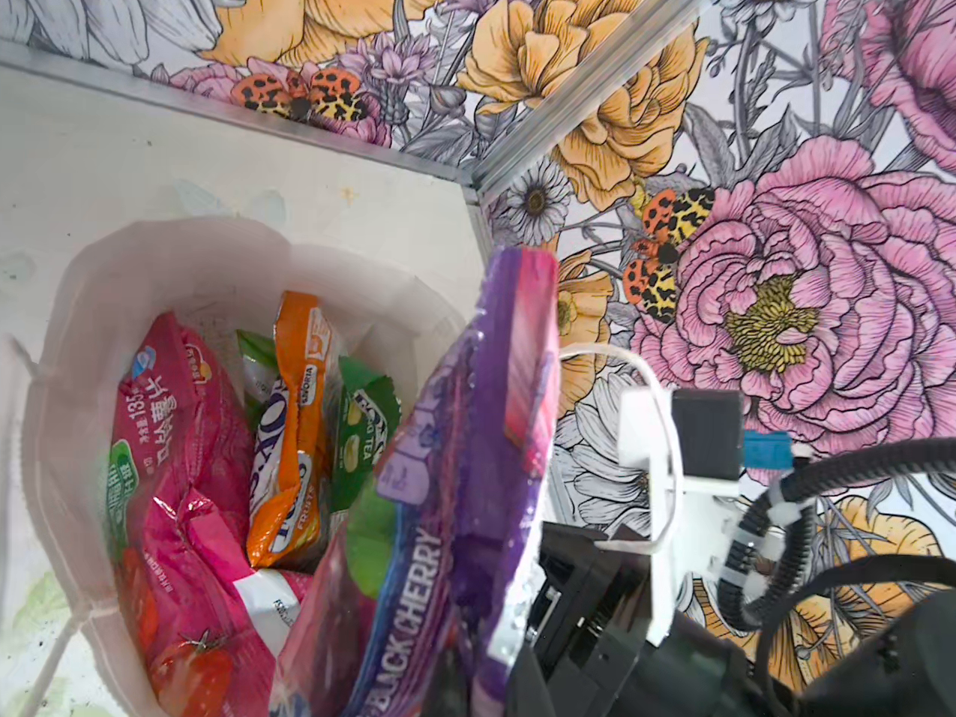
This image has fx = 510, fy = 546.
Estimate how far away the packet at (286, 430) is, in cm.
23.8
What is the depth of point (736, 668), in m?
0.195
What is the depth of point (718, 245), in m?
0.595
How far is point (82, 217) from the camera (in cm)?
41.3
